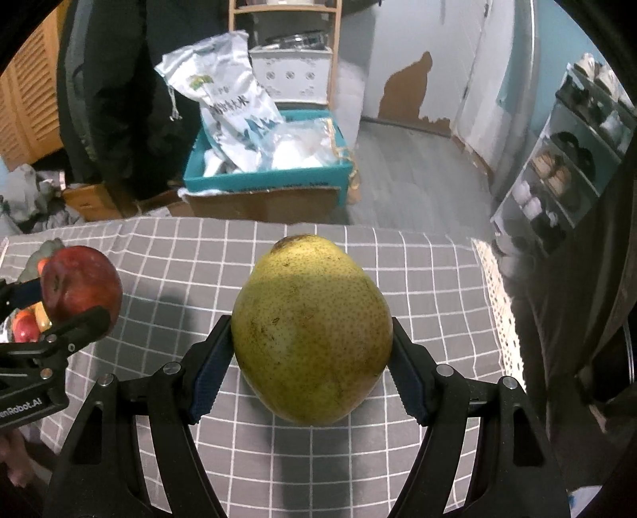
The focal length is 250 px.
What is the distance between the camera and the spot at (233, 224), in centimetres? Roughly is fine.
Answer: About 32 cm.
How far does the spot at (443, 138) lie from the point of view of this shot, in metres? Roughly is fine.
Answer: About 1.40 m.
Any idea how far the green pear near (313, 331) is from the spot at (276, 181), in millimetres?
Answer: About 437 mm.
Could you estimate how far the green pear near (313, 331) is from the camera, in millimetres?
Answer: About 74 mm.
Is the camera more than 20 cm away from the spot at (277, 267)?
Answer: No.
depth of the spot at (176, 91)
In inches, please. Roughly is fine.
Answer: About 14 in.
